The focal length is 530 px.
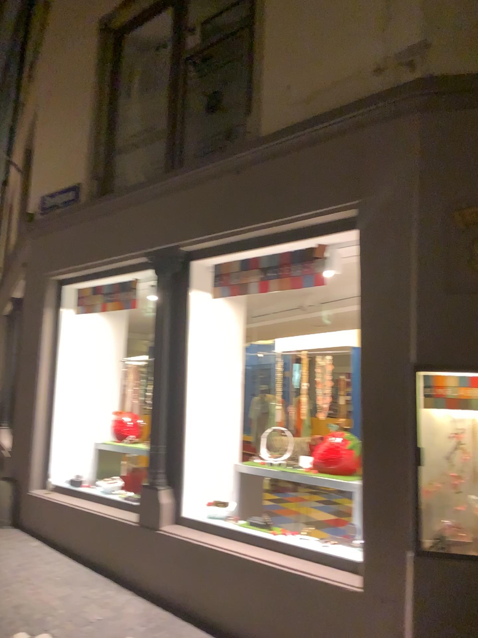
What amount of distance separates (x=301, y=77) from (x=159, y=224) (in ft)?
5.45

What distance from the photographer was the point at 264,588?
11.2ft

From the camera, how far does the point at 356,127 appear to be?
338 centimetres

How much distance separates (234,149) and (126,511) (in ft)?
10.4

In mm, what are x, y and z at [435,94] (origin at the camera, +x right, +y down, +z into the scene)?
(1154, -1268, 3092)

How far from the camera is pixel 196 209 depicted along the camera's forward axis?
168 inches

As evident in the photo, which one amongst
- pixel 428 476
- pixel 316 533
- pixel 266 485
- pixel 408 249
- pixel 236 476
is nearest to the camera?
pixel 428 476

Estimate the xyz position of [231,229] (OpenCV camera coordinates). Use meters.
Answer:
(-0.05, -0.63, 4.01)

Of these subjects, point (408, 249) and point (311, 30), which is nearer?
point (408, 249)

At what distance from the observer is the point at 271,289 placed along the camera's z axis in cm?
392

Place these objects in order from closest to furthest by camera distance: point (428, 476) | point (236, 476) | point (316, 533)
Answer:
point (428, 476) < point (316, 533) < point (236, 476)

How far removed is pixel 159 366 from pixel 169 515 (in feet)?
3.95

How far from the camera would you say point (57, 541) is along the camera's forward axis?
4.97 m

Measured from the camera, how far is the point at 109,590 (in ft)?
13.5

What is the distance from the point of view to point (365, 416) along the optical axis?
10.2ft

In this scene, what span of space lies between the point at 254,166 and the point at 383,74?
3.54 feet

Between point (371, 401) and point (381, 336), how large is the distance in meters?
0.38

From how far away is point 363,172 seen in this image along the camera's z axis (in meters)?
3.31

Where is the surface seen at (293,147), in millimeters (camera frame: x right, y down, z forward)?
(388, -1148, 3686)

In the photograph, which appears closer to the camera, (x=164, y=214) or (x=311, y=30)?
(x=311, y=30)

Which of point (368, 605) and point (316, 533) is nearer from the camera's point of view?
point (368, 605)

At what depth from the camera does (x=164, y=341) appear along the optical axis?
4.50 m

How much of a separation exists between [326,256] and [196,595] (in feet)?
8.46
